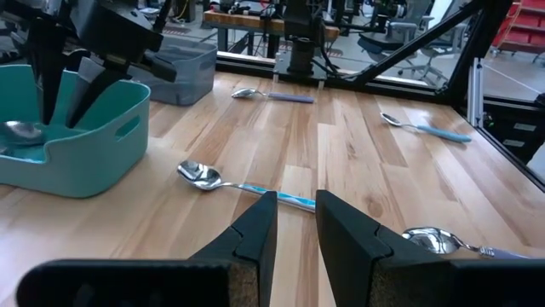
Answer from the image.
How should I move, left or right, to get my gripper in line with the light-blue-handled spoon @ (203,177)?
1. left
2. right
1
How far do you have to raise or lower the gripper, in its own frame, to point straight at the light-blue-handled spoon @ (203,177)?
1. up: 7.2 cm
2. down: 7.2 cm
2
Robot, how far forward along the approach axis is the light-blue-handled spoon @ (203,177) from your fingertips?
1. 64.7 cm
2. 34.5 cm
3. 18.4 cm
3
